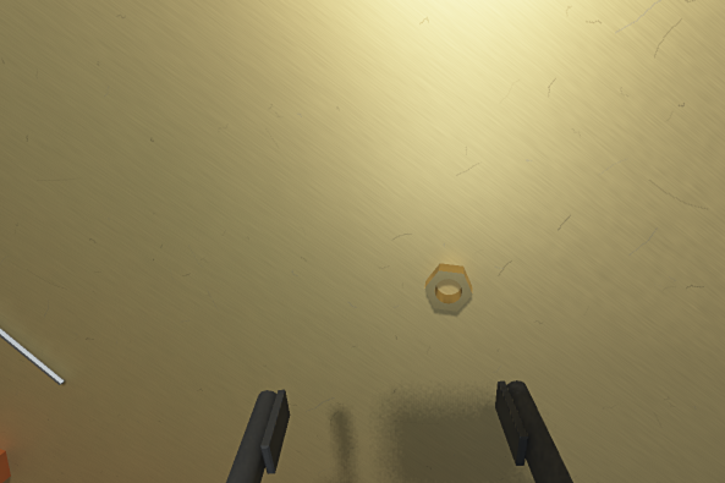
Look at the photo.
The lateral offset of the driver bit seen at (22, 349) from the gripper fingertips is 0.236 meters left.
Measured sideways from the fingers, the position of the nut seen at (444, 298) is 0.028 meters right.
The straight-line distance between the gripper tips and the spot at (206, 379) is 0.174 meters.
To bring the fingertips to the spot at (357, 409), the gripper must move 0.015 meters left, 0.087 meters down and 0.090 meters forward.
